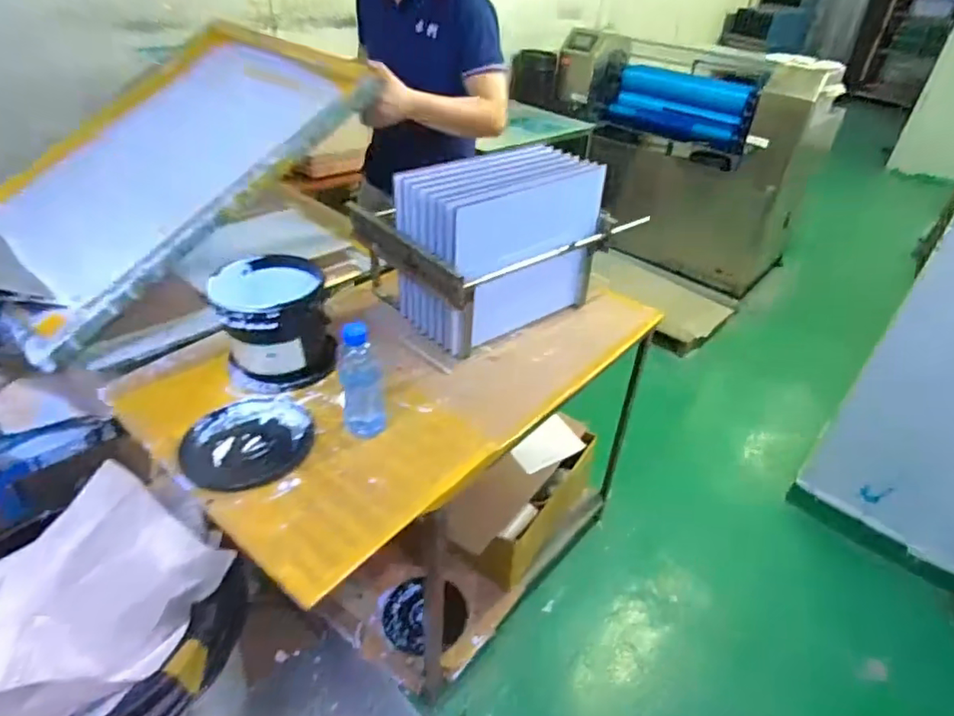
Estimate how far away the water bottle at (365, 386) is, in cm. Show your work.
Endpoints: (353, 321), (368, 439)
Real size: about 19.7 cm
Size in pixels = sqrt((368 - 353)^2 + (439 - 321)^2) = 119 px
Focal length: about 560 px
Depth = focal length * real size / size in pixels = 560 * 19.7 / 119 = 92.7 cm
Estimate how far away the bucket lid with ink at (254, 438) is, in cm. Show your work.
Endpoints: (179, 469), (313, 420)
Real size: about 24.7 cm
Size in pixels = sqrt((313 - 179)^2 + (469 - 420)^2) = 143 px
Depth = focal length * real size / size in pixels = 560 * 24.7 / 143 = 96.7 cm
